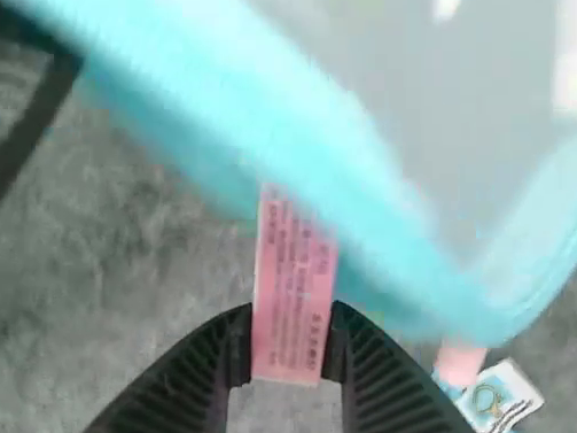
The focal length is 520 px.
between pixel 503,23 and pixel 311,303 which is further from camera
It would be pixel 503,23.
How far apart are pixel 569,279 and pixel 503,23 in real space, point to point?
About 3.8 inches apart.
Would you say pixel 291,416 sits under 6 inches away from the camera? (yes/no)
No
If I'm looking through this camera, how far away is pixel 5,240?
The camera is 7.7 inches from pixel 5,240.
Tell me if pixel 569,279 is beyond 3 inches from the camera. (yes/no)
Yes
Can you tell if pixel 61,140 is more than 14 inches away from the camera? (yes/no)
No
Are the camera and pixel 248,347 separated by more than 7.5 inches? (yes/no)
No
